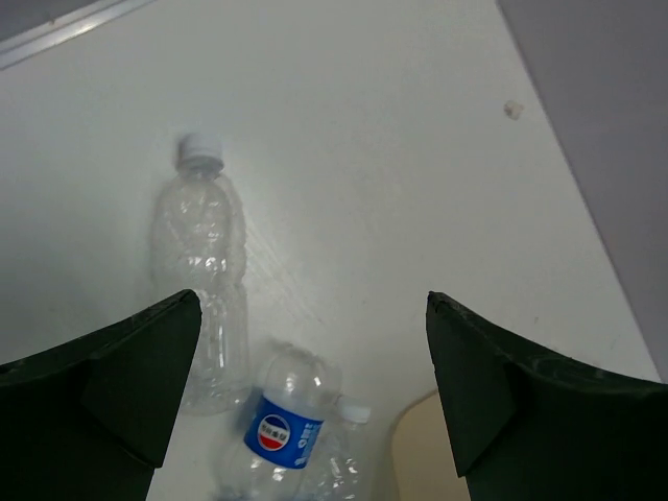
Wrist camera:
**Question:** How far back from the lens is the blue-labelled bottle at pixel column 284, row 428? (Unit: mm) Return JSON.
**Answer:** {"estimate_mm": 320}

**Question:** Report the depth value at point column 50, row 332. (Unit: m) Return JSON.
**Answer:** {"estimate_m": 0.30}

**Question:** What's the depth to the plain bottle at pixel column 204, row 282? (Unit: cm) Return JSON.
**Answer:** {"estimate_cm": 34}

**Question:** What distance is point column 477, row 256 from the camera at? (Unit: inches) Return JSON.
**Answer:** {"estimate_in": 19}

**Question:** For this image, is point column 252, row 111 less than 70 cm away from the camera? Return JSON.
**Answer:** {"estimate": true}

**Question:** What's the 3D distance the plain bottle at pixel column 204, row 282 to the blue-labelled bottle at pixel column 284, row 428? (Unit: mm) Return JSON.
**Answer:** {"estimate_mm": 135}

